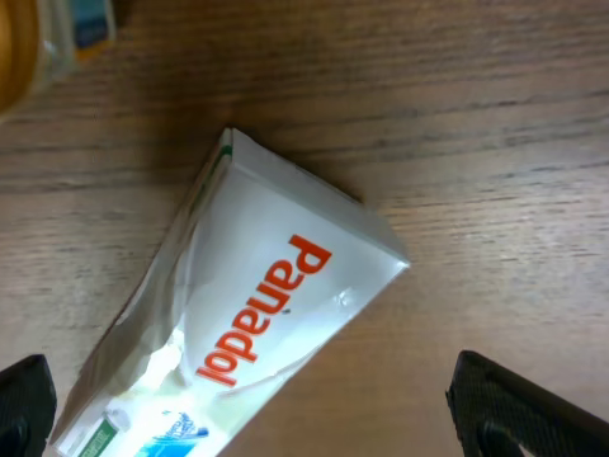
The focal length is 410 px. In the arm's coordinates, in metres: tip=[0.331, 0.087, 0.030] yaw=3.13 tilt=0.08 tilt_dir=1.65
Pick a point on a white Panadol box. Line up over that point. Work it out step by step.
White Panadol box: at (278, 258)
Going straight down, the gripper lands at: (252, 344)
Error right in the picture ≈ 0.007 m
Error up in the picture ≈ 0.024 m
Picture right, in the arm's axes = (cos(yaw), sin(yaw)) = (cos(3.13), sin(3.13)) = (-1.000, 0.012)
Picture up, in the arm's axes = (-sin(yaw), cos(yaw)) = (-0.012, -1.000)
Move = error right * picture right + error up * picture up = 0.007 * (-1.000, 0.012) + 0.024 * (-0.012, -1.000) = (-0.007, -0.024) m
New position = tip + move = (0.331, 0.087) + (-0.007, -0.024) = (0.324, 0.063) m
Length of the move = sqrt((-0.007)^2 + (-0.024)^2) = 0.025 m
Already lined up (within 0.02 m)? 0.025 >= 0.02, so no
